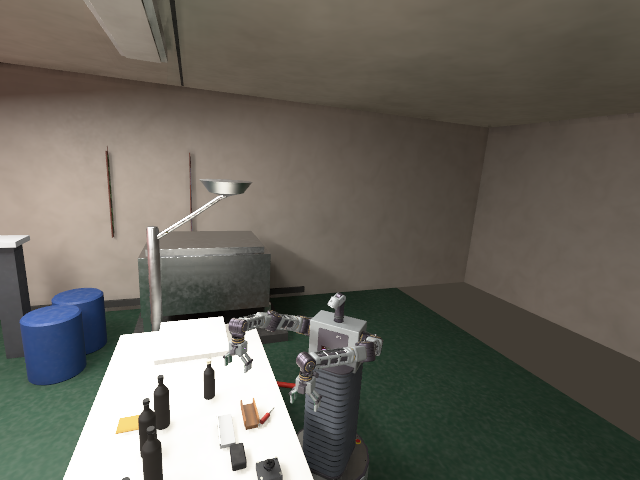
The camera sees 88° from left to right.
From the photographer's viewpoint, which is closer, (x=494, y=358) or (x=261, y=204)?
(x=494, y=358)

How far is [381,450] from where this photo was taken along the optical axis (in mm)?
2830

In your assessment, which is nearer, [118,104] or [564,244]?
[118,104]

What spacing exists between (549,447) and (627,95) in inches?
148.87

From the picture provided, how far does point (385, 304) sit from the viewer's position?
592.0 cm

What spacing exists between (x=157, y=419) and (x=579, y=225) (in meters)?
6.115

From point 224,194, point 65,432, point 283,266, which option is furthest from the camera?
point 283,266

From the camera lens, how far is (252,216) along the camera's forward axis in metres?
5.449

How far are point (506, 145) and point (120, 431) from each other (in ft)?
23.377

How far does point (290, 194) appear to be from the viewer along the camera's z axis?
5.592m

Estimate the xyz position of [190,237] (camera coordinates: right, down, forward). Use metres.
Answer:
(-1.747, -0.034, 4.487)

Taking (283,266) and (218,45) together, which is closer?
(218,45)

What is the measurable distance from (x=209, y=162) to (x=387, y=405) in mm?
4057

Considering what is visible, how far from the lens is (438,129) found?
632.7cm

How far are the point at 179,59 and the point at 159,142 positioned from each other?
171.4 cm

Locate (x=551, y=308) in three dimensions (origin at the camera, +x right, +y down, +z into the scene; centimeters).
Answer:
(392.3, 116.1, 563.6)

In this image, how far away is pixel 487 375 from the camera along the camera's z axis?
3995 mm

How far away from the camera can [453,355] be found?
4.390m

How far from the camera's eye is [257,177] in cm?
533.7

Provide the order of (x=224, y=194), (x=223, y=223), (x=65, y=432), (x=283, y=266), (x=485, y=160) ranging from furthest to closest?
(x=485, y=160)
(x=283, y=266)
(x=223, y=223)
(x=65, y=432)
(x=224, y=194)

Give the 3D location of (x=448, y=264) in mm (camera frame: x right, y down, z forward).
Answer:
(2772, 528, 7174)

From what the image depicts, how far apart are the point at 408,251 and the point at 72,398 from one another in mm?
5608

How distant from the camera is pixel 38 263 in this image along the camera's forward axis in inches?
179.46
